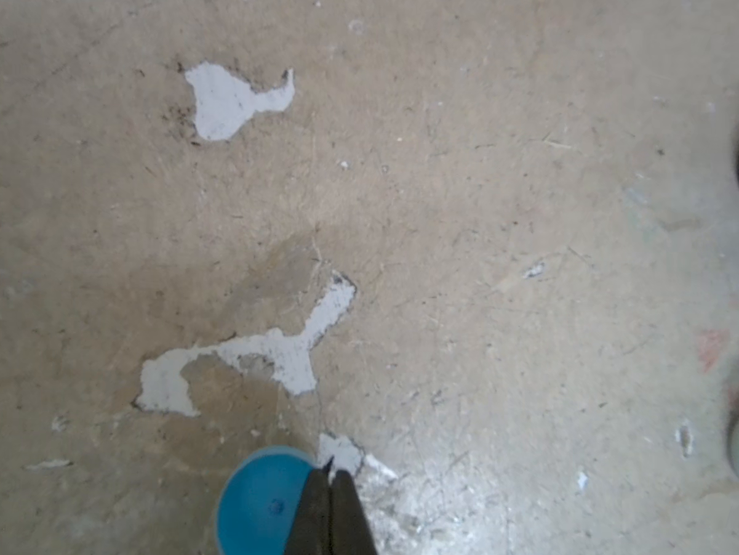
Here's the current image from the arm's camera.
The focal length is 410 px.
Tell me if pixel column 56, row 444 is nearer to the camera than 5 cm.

No.

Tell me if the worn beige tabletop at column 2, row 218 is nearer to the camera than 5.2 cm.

No.

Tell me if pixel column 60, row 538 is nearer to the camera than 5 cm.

No.

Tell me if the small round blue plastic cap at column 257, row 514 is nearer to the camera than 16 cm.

Yes.

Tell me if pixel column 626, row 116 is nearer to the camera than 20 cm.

Yes.

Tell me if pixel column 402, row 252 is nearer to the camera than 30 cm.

Yes.

